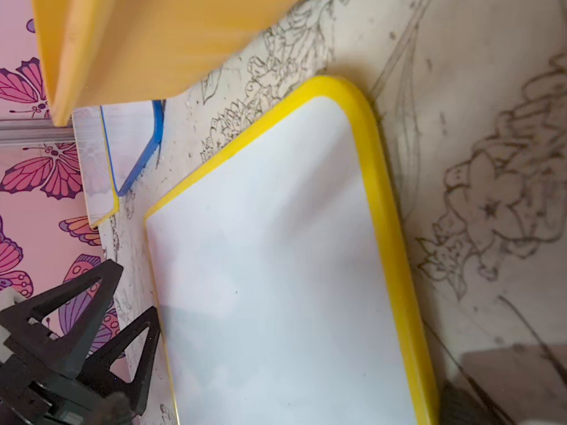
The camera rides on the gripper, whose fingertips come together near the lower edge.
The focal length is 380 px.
Where does the yellow-rimmed whiteboard @ [303, 385] sit laterally compared with the fingertips? Reply in plain English.
Answer: It comes to 0.6 centimetres to the right.
how far is the yellow-rimmed whiteboard @ [303, 385] in front of gripper along the direction its pointing
Reply in plain English.
Answer: That'd be 3.9 centimetres.
